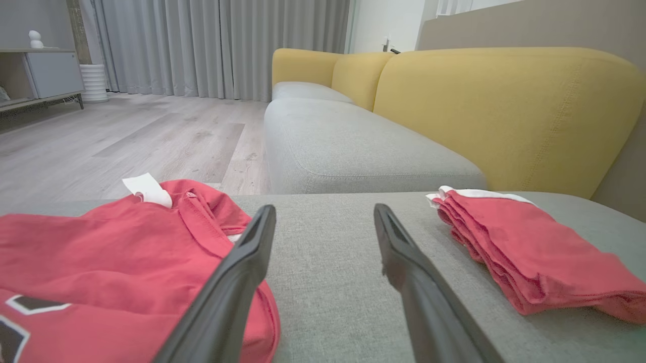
In terms of depth, which comes first from the camera: pixel <129, 143> or pixel <176, 14>?
(A) pixel <129, 143>
(B) pixel <176, 14>
(A) pixel <129, 143>
Please compute the straight-line distance between pixel <129, 143> and pixel <572, 68>.
(A) 0.7 m
(B) 2.0 m
(C) 1.2 m
(B) 2.0 m
What is the Euclidean distance between pixel <77, 44> and pixel <176, 14>?
(A) 1.1 m
(B) 0.2 m
(C) 0.5 m
(A) 1.1 m
Pixel <144, 83> — depth?
(A) 14.4 m
(B) 3.0 m
(C) 6.6 m
(D) 31.4 m
(B) 3.0 m
Q: distance between pixel <144, 83> and pixel <517, 113>?
(A) 3.8 m
(B) 6.3 m
(A) 3.8 m
